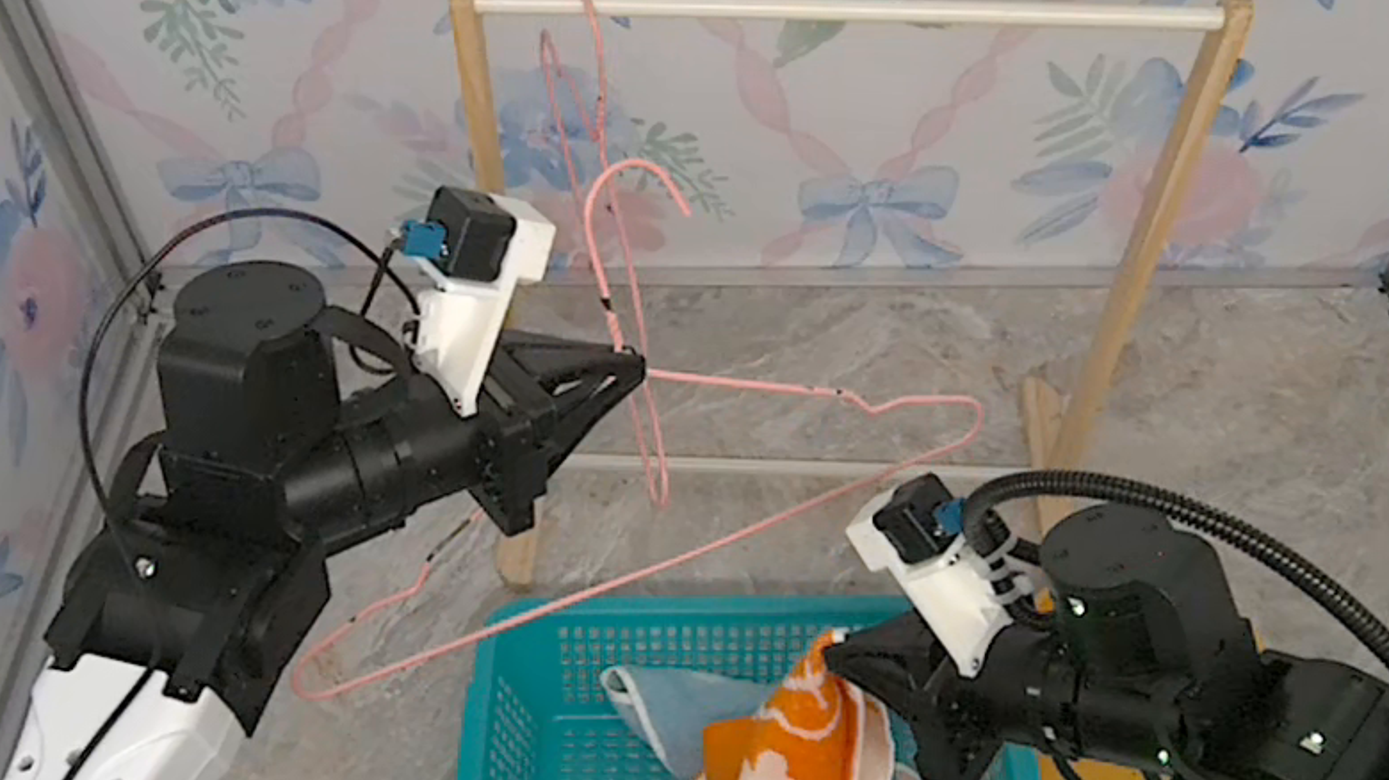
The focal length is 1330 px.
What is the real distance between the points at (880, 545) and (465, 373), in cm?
21.3
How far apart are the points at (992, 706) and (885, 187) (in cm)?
66.2
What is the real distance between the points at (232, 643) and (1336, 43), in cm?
97.0
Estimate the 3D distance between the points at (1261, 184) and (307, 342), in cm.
96.6
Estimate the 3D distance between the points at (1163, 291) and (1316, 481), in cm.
23.6
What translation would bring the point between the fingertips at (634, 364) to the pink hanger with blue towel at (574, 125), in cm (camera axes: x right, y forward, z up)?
-7.4, 48.3, 22.4
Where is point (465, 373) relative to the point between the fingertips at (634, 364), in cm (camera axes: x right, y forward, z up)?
-6.9, -8.5, -0.7
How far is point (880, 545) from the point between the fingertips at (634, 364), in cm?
14.9
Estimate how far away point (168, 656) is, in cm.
48.0
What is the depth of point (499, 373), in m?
0.589
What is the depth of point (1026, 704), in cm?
61.9
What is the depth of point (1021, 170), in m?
1.185
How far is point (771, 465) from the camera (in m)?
1.106
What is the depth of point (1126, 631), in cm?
55.0
